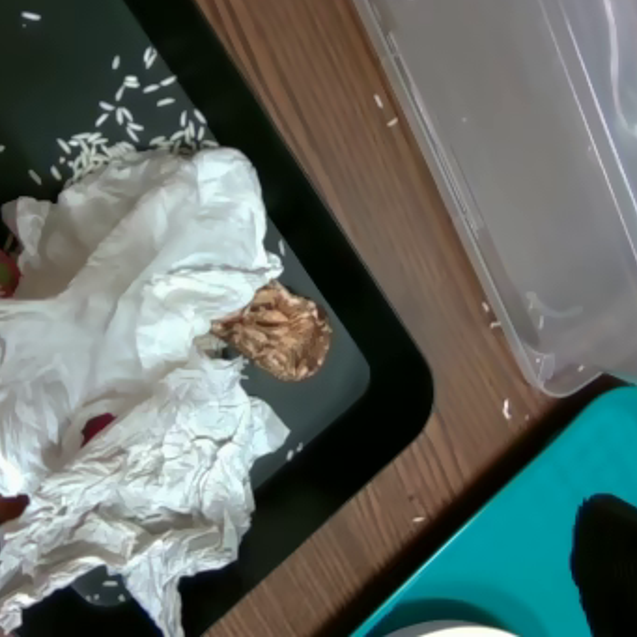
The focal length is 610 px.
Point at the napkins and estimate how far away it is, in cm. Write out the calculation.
Location: (135, 355)
Edge pixels: (113, 159), (128, 588)
Span in pixels = √((128 − 113)² + (588 − 159)²) = 429 px
True span ≈ 15.7 cm
Depth = focal length × true span ÷ span in pixels = 610 × 15.7 ÷ 429 = 22.3 cm
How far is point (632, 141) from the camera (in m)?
0.343
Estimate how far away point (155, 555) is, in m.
0.227
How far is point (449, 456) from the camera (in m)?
0.322
